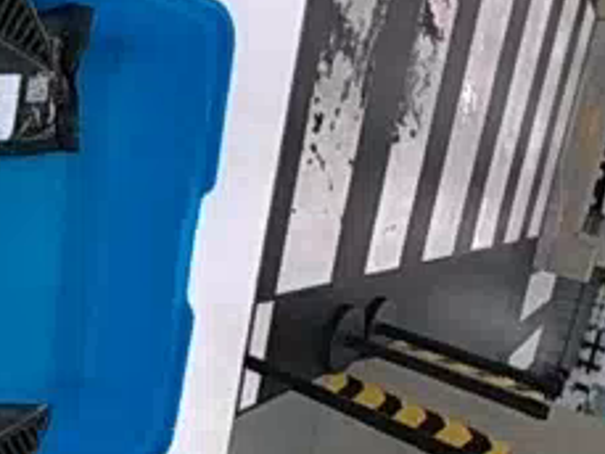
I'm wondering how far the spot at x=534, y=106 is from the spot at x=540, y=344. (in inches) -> Just about 192.3 in.
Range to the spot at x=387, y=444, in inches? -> It's 98.2 in away.
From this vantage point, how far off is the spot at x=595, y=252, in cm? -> I'd estimate 660.4 cm.
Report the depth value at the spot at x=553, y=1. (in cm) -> Approximately 434.9 cm.
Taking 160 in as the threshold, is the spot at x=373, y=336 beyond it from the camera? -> no
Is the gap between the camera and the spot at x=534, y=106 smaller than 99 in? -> no
